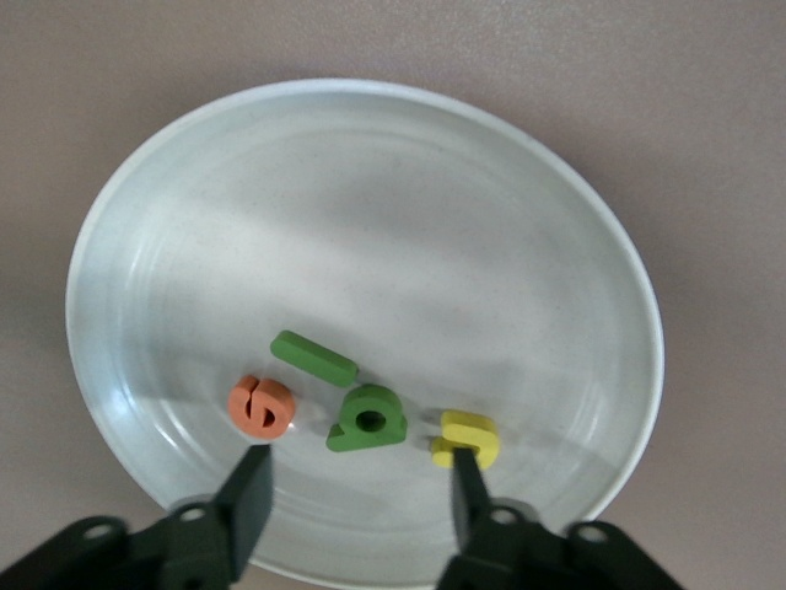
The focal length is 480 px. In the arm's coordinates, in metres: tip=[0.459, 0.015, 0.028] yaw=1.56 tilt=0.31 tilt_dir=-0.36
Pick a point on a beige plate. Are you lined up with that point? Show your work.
Beige plate: pixel (369, 161)
Spot straight below the gripper: (373, 430)
Gap right in the picture ≈ 0.001 m
Gap up in the picture ≈ 0.100 m
Picture right, in the arm's axes = (cos(yaw), sin(yaw)) = (cos(1.56), sin(1.56)) = (0.011, 1.000)
Picture up, in the arm's axes = (-sin(yaw), cos(yaw)) = (-1.000, 0.011)
Move = gap right · picture right + gap up · picture up = 0.001 · (0.011, 1.000) + 0.100 · (-1.000, 0.011) = (-0.100, 0.002) m
Target = tip + move = (0.459, 0.015) + (-0.100, 0.002) = (0.359, 0.017) m
Length of the move = √((-0.100)² + 0.002²) = 0.100 m
Lined up (within 0.02 m)? 0.100 ≥ 0.02, so no
